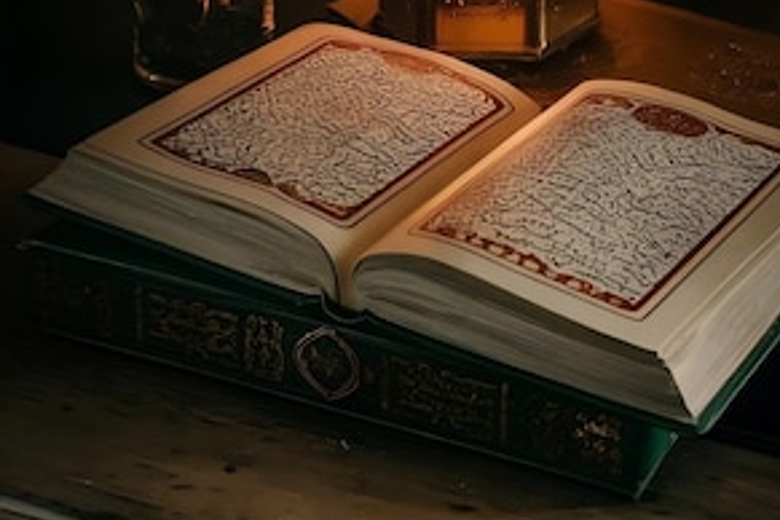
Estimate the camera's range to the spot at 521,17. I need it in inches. 62.1
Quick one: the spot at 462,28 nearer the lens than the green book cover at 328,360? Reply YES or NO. NO
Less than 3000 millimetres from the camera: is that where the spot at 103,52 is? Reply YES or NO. YES
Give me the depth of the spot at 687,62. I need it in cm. 157.0
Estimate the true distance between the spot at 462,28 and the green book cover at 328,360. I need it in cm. 26.7
